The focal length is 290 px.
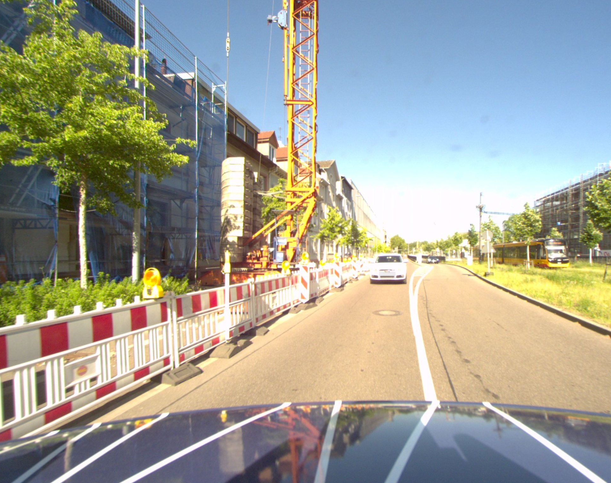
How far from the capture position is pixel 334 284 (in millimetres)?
12498

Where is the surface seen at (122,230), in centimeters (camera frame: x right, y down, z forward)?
(-572, -32, 1003)

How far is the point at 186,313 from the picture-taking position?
425 cm

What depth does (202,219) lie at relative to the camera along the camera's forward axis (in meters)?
16.2

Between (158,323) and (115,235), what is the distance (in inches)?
365

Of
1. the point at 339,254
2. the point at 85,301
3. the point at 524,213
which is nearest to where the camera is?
the point at 85,301

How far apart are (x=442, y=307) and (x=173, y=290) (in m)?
8.07

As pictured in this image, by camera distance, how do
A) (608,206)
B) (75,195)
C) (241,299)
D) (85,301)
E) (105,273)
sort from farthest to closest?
(608,206) > (105,273) > (75,195) > (85,301) > (241,299)

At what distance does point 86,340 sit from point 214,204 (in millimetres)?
11845

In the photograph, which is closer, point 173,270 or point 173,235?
point 173,235

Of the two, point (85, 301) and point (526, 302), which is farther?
point (526, 302)

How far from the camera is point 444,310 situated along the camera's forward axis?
816 cm

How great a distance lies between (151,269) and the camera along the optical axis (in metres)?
13.1

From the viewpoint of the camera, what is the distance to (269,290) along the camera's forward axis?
6752 millimetres

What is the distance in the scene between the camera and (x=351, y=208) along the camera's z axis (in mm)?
58142

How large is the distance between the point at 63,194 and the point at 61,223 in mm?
782

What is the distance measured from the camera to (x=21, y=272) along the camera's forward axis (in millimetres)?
8975

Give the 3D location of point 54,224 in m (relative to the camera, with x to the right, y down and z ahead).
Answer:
(-6.22, -0.41, 8.13)

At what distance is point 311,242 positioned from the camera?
111 feet

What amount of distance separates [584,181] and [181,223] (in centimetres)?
9219

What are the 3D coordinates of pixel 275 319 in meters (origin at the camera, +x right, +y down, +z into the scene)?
(-0.65, 1.86, 6.95)

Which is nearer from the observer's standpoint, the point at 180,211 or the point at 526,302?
the point at 526,302

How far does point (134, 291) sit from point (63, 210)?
13.3ft
